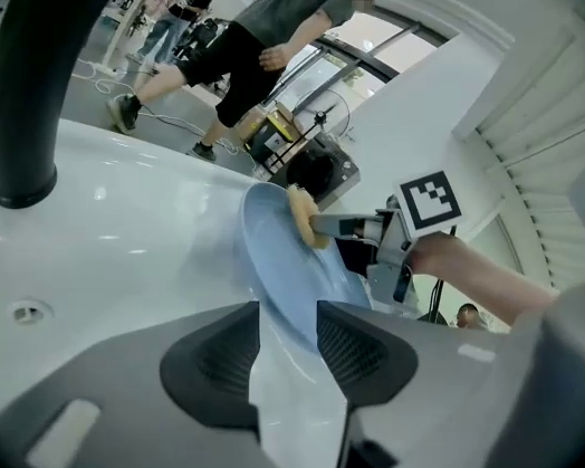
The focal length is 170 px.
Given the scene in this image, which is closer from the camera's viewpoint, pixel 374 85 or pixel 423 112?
pixel 423 112

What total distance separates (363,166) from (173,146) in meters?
2.154

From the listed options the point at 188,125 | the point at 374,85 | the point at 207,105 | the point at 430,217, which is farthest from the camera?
the point at 374,85

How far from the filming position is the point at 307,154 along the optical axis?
1.574m

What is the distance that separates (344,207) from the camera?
2235 millimetres

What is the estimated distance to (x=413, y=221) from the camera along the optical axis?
5.81 inches

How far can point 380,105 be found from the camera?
1.900m

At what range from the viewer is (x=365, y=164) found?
207.9cm

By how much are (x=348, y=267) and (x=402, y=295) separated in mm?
84

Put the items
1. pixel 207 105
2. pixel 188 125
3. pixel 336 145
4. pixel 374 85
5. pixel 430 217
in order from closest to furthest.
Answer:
pixel 430 217 → pixel 188 125 → pixel 336 145 → pixel 207 105 → pixel 374 85

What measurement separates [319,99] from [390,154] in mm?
1649

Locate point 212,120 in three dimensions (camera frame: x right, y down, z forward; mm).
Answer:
(-973, -1390, 1680)

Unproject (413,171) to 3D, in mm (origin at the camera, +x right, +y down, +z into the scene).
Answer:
(1577, -788, 1841)

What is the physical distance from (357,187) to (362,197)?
150mm

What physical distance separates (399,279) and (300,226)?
14.7cm

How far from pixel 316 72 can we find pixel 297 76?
39.2cm

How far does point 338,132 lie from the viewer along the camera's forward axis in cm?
216.0

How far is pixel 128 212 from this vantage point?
0.089m

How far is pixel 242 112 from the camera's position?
32.45 inches

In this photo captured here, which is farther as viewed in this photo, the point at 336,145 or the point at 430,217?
the point at 336,145

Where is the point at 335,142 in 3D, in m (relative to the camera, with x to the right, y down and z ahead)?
(0.436, -0.911, 1.525)

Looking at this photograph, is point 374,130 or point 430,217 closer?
point 430,217

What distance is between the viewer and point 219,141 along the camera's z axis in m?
1.505
